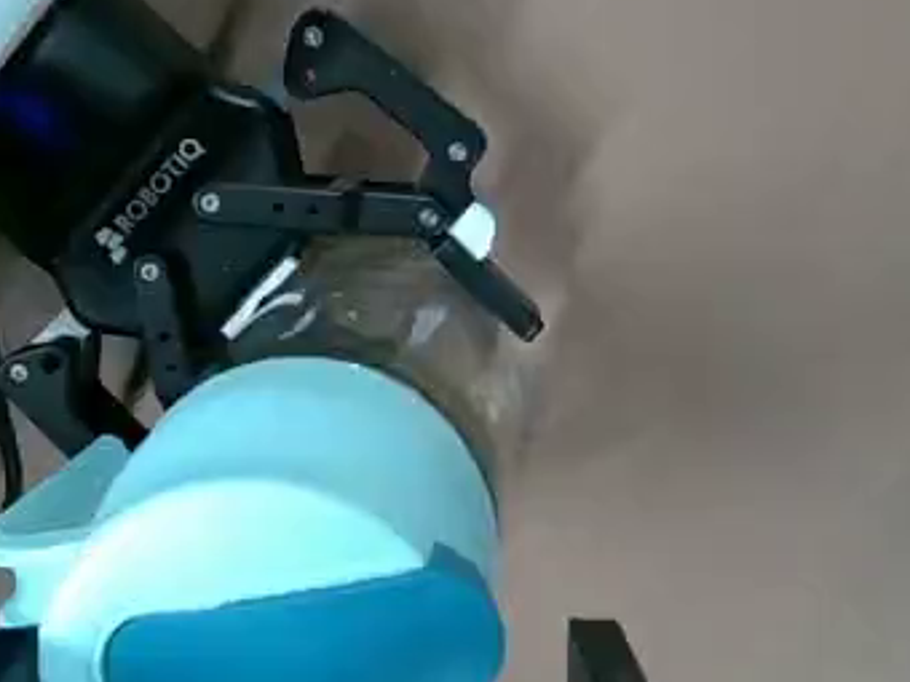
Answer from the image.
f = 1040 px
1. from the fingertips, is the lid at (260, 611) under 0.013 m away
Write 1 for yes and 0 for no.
0
